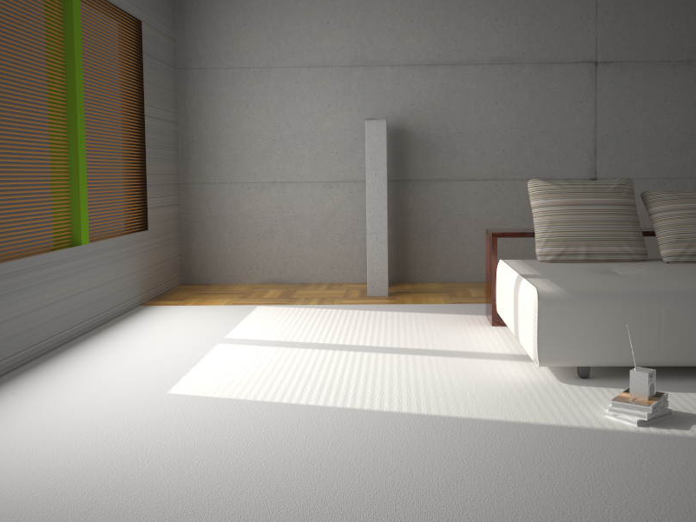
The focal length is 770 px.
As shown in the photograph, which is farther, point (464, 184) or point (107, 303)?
point (464, 184)

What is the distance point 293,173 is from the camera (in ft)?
26.9

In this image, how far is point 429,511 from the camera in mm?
2691

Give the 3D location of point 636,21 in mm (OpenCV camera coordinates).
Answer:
(3007, -2495, 7803)

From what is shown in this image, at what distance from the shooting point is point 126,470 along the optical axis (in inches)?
123

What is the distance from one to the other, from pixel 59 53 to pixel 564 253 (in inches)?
153

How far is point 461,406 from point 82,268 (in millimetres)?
3233

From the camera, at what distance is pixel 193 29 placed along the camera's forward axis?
26.6ft

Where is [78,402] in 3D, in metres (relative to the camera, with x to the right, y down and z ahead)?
(-1.40, 0.73, 4.07)

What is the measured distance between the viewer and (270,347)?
5.25m

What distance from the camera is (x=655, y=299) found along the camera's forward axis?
13.7 ft

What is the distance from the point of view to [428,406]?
388 centimetres

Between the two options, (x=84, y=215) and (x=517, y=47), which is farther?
(x=517, y=47)

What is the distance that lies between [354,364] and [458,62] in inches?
171

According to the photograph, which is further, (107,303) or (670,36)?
(670,36)

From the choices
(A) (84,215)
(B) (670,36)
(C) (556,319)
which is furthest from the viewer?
(B) (670,36)

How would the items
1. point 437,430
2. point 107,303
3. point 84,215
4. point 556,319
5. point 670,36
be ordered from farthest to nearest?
point 670,36 → point 107,303 → point 84,215 → point 556,319 → point 437,430

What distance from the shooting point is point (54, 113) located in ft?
17.8

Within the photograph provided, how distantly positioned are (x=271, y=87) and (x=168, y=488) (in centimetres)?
584

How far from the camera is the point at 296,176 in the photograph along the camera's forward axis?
8205mm

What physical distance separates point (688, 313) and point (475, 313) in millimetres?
2350

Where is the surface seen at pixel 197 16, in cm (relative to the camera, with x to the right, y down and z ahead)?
(-160, -260, 808)

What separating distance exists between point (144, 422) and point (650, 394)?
239 centimetres
